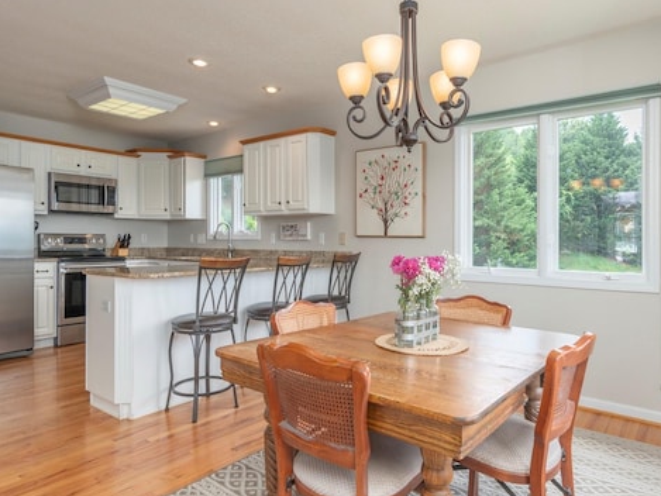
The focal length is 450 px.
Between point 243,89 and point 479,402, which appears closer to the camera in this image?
point 479,402

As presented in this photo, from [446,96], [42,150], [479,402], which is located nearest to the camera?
[479,402]

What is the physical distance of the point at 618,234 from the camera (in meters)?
2.95

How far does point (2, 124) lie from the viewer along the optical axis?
518 centimetres

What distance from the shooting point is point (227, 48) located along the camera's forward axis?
328 cm

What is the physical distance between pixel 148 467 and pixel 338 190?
2906mm

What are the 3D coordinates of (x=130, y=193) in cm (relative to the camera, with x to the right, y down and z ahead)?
(-259, -71, 606)

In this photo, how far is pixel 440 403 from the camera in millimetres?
1214

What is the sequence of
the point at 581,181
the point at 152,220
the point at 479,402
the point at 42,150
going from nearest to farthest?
the point at 479,402 → the point at 581,181 → the point at 42,150 → the point at 152,220

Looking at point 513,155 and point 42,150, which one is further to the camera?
point 42,150

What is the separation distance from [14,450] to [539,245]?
352 cm

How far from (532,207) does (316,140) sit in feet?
6.96

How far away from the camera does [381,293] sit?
415 centimetres

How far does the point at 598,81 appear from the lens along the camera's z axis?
2938 mm

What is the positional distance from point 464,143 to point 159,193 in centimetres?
411

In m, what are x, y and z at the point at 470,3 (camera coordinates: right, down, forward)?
(0.81, -1.42, 2.53)

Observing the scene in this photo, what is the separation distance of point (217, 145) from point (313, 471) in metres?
5.07

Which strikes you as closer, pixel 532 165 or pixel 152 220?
pixel 532 165

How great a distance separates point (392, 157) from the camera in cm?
404

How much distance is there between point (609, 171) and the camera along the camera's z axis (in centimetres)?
298

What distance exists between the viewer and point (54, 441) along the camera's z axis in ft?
9.04

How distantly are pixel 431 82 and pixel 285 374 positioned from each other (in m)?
1.57

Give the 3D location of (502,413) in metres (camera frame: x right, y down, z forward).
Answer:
(0.52, 0.50, 1.35)
